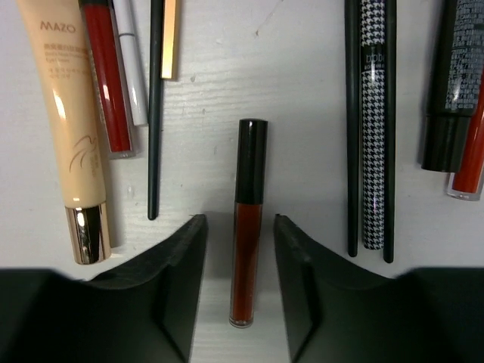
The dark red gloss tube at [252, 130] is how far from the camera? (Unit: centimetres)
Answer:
13 centimetres, roughly.
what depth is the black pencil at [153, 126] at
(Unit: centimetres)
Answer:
It's 14 centimetres away.
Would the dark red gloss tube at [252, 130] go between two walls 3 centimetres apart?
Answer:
yes
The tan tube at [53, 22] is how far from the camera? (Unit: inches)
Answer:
5 inches, roughly.
